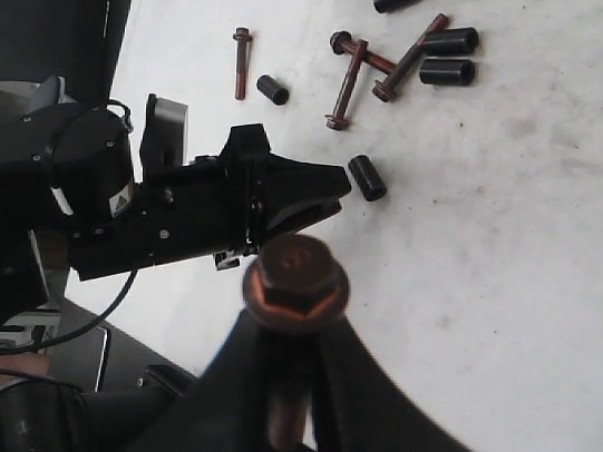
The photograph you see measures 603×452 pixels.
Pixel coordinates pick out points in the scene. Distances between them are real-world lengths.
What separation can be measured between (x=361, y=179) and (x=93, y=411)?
33.2cm

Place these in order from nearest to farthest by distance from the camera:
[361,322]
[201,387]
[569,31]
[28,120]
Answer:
[201,387] < [28,120] < [569,31] < [361,322]

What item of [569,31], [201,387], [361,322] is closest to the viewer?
[201,387]

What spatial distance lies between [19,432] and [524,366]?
1.278ft

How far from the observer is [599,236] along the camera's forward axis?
306mm

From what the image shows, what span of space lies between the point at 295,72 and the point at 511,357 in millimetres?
309

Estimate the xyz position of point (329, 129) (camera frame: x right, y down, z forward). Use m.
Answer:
(0.024, -0.082, 0.462)

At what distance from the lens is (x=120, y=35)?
1.561m

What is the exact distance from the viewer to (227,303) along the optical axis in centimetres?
52.4

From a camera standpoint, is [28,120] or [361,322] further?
[361,322]

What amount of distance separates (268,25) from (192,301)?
292mm

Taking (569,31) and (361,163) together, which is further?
(361,163)

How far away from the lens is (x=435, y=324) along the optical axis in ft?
1.209

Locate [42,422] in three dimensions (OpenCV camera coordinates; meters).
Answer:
(-0.216, 0.163, 0.467)

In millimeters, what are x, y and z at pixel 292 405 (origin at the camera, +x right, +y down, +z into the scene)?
(-2, 37, 116)

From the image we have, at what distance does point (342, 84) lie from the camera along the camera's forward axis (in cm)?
45.9

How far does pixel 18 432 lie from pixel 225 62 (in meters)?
0.399

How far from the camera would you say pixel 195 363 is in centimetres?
54.6

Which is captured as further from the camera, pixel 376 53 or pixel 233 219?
pixel 376 53

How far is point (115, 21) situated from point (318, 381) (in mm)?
1726

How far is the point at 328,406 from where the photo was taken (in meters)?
0.094

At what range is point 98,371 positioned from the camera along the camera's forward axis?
0.698 metres

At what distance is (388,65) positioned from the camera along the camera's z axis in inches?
16.51
